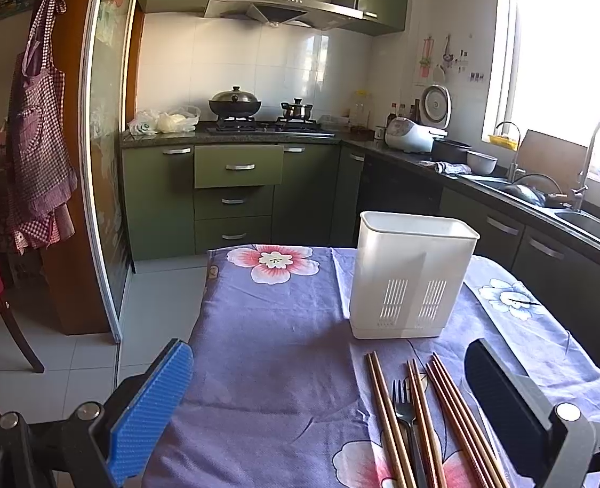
Query: Relative to the camera, is the point at <305, 156> nearer than the point at <181, 324>?
Result: no
Query: The point at <303, 162> or the point at <584, 340>, which one's closer?
Result: point at <584, 340>
Query: At what distance from the camera does the point at <212, 8> appear (m)?
Result: 1.56
Query: Distance of the point at <584, 340> relative to the point at <305, 156> (m)?
Result: 1.63
Query: How much greater is the camera distance to the point at <158, 85> than to the point at <356, 482> (m)?
Result: 1.62
Query: The point at <212, 8> and the point at <303, 162>: distance (m)?
Result: 1.15
